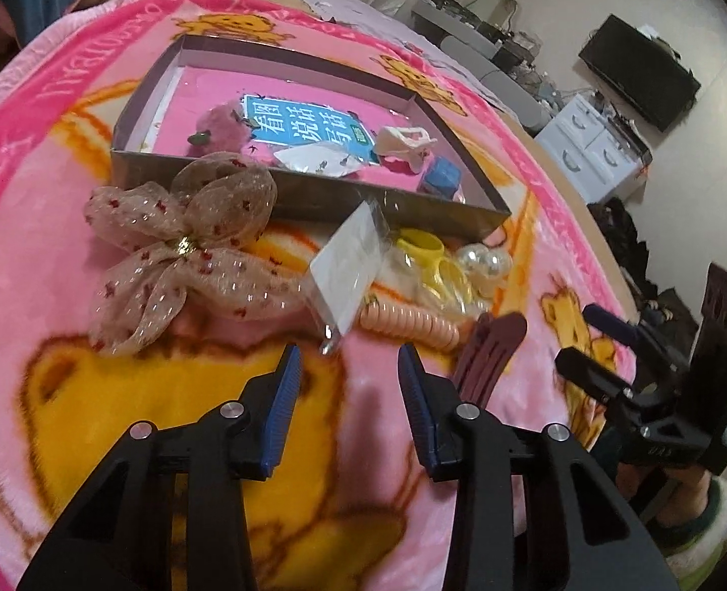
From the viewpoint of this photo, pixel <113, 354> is 8.5 centimeters away.
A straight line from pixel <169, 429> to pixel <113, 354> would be 4.5 centimeters long.
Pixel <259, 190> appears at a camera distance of 12.6 centimeters.
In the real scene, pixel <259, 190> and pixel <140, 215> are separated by 5.5 centimeters, point to point.
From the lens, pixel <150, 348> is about 10.4 centimeters away.
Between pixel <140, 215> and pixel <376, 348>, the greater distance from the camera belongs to pixel <376, 348>.
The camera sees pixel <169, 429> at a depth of 6.7 centimeters.
